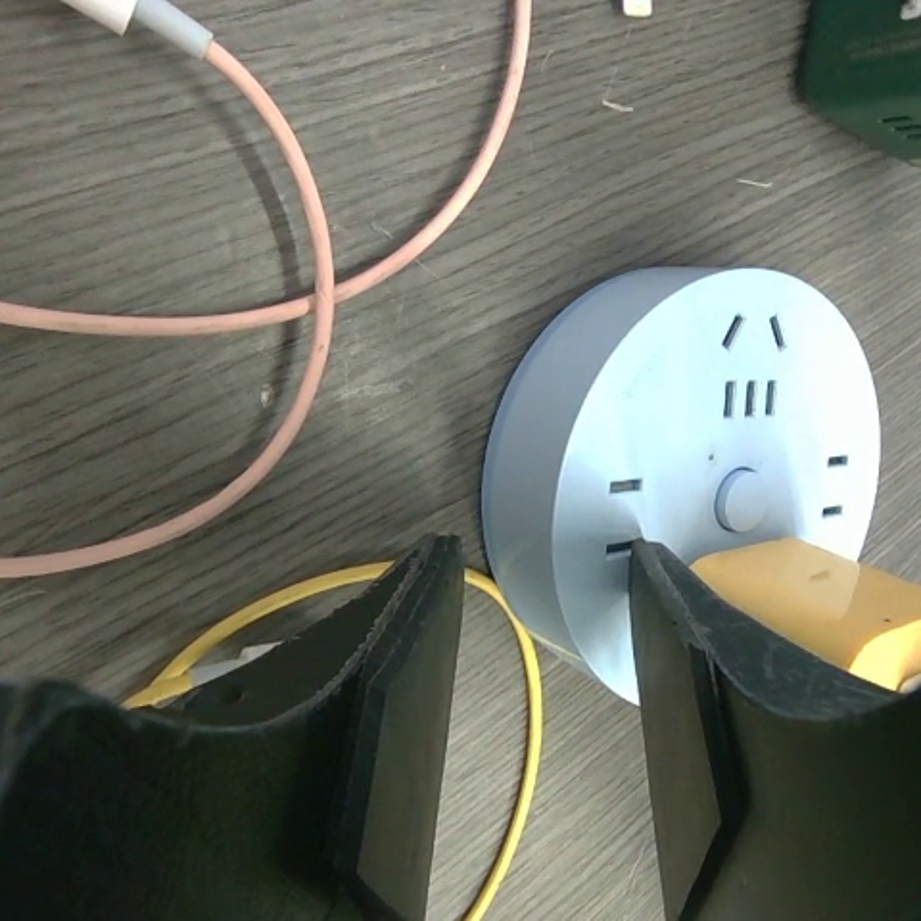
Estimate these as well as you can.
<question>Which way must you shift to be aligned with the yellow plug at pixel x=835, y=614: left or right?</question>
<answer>right</answer>
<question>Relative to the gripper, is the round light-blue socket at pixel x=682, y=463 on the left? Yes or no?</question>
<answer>no</answer>
